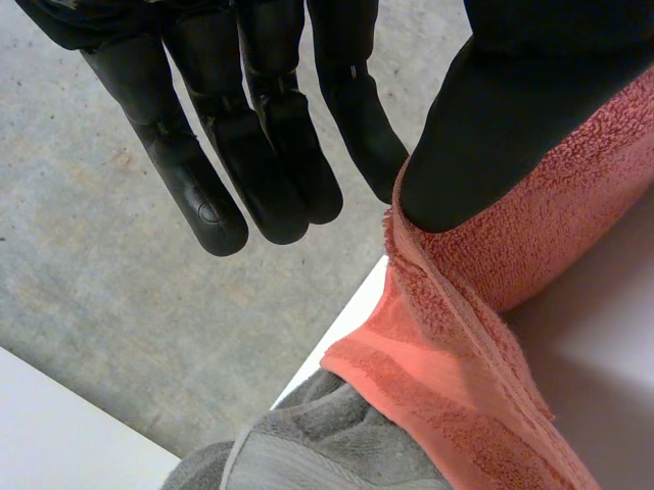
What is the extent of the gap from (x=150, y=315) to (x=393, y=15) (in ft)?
2.04

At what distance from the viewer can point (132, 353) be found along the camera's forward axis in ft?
1.99

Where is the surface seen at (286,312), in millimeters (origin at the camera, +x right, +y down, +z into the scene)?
(-67, 104, 646)

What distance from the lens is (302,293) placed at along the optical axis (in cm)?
64.9

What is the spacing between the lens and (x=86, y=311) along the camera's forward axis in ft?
1.95

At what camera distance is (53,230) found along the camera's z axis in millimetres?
582

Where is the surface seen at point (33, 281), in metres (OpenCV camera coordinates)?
(-0.430, 0.048, 0.579)

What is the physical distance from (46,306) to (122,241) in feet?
0.47

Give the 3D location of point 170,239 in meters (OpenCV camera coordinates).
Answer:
(-0.241, -0.014, 0.610)

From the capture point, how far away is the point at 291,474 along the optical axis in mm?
220

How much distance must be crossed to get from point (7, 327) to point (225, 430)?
353 millimetres

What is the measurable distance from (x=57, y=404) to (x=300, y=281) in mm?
392

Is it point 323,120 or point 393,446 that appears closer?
point 393,446

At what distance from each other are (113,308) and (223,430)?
0.836 ft

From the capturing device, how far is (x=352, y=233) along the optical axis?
26.00 inches

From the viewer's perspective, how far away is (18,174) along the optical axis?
1.875ft

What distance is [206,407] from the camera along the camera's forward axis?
62.9 centimetres

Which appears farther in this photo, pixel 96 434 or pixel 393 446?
pixel 96 434

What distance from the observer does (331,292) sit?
2.157ft

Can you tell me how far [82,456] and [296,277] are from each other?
0.39m

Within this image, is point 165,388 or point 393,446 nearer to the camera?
point 393,446
